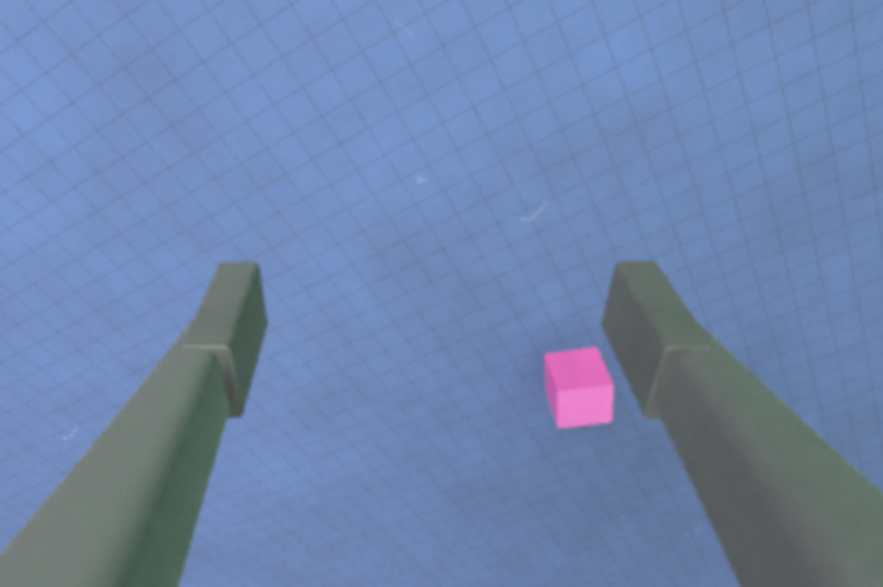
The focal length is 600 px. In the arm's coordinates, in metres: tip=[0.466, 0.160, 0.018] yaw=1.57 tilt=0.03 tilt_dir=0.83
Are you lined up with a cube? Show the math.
Cube: pixel (578, 388)
Going straight down, the gripper lands at: (410, 116)
Gap right in the picture ≈ 0.080 m
Gap up in the picture ≈ -0.126 m
Picture right, in the arm's axes = (cos(yaw), sin(yaw)) = (cos(1.57), sin(1.57)) = (0.001, 1.000)
Picture up, in the arm's axes = (-sin(yaw), cos(yaw)) = (-1.000, 0.001)
Move = gap right × picture right + gap up × picture up = 0.080 × (0.001, 1.000) + (-0.126) × (-1.000, 0.001) = (0.126, 0.080) m
Goal = tip + move = (0.466, 0.160) + (0.126, 0.080) = (0.592, 0.240) m
Distance to move = √(0.126² + 0.080²) = 0.149 m
Lined up (within 0.02 m)? 0.149 ≥ 0.02, so no
